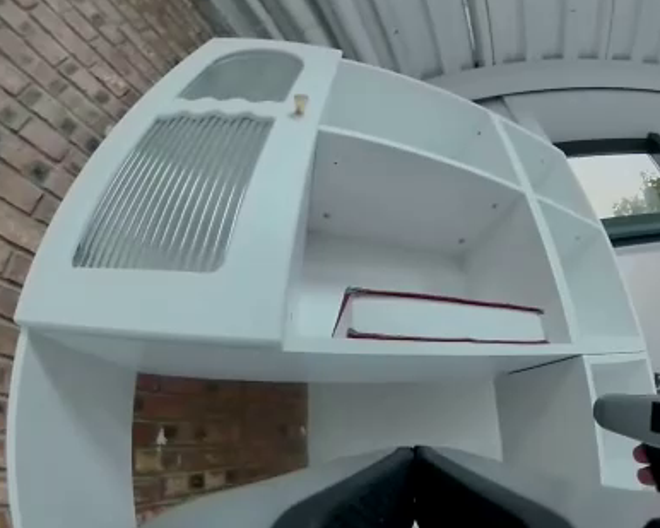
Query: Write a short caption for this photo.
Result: White cabinet against a brick wall
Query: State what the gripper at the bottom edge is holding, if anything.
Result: nothing
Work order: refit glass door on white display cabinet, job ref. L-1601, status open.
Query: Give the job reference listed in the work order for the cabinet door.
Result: L-1601
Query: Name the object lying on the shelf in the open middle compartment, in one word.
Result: book
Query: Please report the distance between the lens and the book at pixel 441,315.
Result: Roughly 0.258 m
